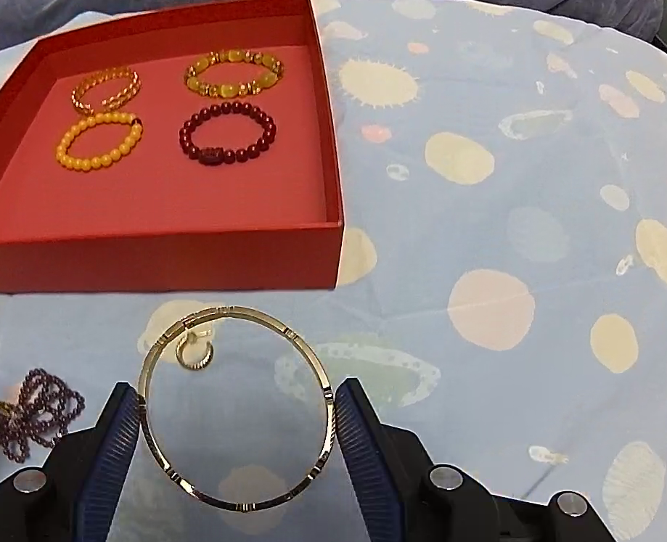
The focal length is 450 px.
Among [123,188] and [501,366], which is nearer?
[501,366]

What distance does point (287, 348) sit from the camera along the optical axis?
0.206 metres

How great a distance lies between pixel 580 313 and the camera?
0.222 metres

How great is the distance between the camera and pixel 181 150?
0.279m

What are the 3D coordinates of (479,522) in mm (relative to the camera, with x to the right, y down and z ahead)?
(28, 43, 68)

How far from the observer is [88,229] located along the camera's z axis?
24.0 centimetres

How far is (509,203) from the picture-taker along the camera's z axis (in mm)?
260

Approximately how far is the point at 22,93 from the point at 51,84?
52mm

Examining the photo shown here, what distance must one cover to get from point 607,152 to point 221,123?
293 millimetres

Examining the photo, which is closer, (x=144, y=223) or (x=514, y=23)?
(x=144, y=223)

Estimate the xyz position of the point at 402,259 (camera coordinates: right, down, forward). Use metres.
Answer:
(0.037, -0.006, 0.235)

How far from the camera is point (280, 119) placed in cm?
29.5

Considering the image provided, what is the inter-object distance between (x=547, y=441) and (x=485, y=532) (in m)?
0.145

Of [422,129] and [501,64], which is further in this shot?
[501,64]

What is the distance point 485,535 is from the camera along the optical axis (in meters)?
0.065

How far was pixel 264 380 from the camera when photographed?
0.197m

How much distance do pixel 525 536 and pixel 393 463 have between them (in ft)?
0.107

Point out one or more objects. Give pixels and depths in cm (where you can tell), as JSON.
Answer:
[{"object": "red box", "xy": [134, 266], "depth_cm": 19.6}, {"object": "gold hoop earring", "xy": [194, 354]}, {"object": "gold bangle", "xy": [237, 409]}, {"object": "spotted blue cloth", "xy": [561, 201], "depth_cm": 26.4}]
